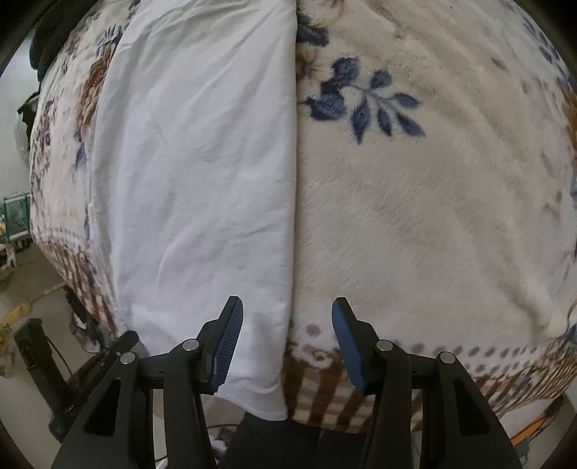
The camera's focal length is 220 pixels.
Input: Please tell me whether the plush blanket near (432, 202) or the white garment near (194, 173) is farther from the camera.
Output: the white garment
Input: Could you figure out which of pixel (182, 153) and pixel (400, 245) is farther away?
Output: pixel (182, 153)
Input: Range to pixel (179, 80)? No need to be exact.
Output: 15 cm
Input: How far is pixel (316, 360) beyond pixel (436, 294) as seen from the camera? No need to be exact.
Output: 4 cm
